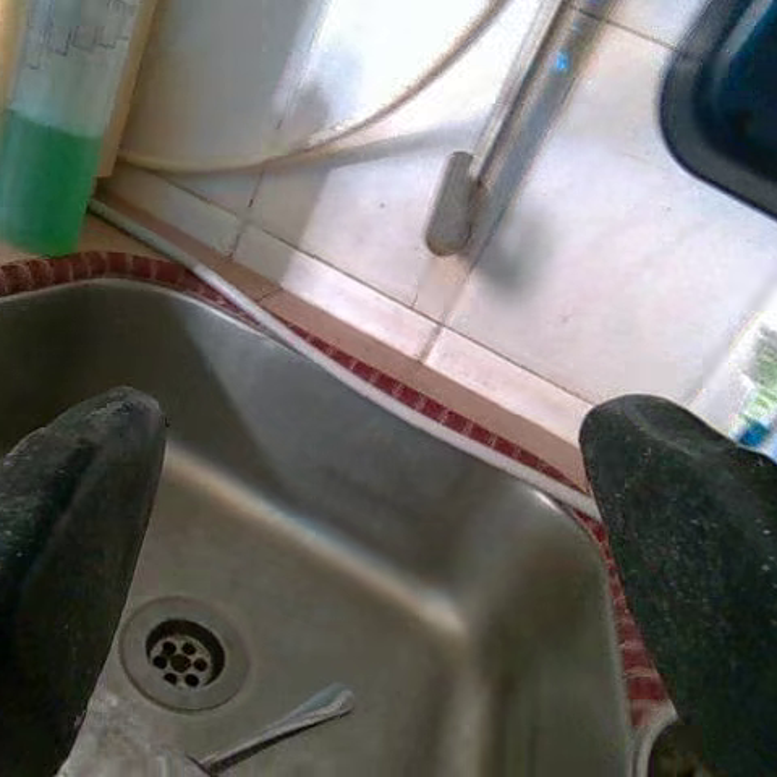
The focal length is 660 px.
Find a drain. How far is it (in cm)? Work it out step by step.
Position in the image: (182, 654)
Endpoints: (137, 610), (228, 700)
Size in pixels = sqrt((228 - 137)^2 + (700 - 610)^2) = 128 px
True size: about 7.8 cm
Depth = focal length * true size / size in pixels = 660 * 7.8 / 128 = 40.2 cm
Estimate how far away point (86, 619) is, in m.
0.071
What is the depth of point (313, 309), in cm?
53.6
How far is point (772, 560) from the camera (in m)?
0.063
